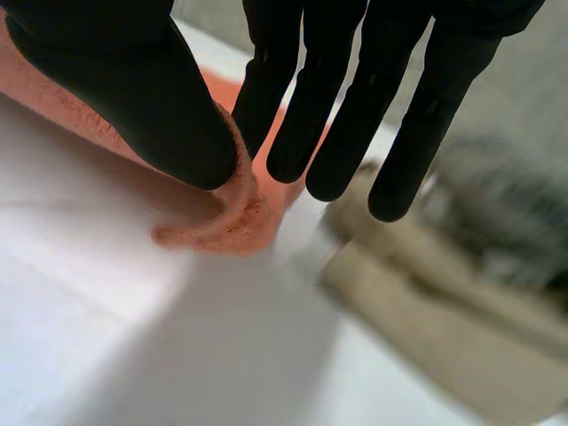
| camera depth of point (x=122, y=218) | 221 millimetres |
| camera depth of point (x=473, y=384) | 202 millimetres |
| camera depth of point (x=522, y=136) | 563 millimetres |
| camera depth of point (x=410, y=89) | 580 millimetres |
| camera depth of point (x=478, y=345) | 211 millimetres |
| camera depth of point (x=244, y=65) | 578 millimetres |
